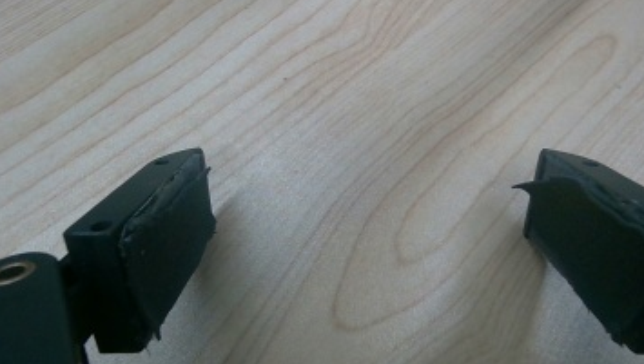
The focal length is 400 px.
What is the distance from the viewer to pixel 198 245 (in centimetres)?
8.9

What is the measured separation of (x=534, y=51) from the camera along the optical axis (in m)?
0.122

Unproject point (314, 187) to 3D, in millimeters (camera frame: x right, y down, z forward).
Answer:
(-2, 1, 106)

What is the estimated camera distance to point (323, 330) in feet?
0.300

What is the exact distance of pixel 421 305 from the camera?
9.3 centimetres

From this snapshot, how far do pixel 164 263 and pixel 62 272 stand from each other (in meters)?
0.015

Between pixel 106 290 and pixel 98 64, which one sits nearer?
pixel 106 290

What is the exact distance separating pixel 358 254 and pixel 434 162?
0.034 metres

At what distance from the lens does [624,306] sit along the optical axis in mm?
63

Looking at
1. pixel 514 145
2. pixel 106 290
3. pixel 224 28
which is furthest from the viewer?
pixel 224 28

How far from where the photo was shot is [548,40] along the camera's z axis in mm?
124

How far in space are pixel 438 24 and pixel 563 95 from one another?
45 millimetres

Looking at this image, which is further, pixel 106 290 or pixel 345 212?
pixel 345 212

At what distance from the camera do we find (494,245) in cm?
9.8

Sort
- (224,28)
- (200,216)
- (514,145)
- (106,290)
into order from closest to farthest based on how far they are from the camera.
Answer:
(106,290) → (200,216) → (514,145) → (224,28)

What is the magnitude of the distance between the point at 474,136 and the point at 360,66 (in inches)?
1.61

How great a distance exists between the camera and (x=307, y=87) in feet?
0.391

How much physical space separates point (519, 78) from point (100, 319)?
123 mm

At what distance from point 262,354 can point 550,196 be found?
0.072 metres

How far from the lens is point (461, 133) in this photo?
0.111 meters

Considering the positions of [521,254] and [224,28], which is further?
[224,28]

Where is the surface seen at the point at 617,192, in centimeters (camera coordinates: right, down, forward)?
(5.2, 0.2, 6.7)

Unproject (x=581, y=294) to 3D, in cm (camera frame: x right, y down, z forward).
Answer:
(5.0, 2.2, 7.3)
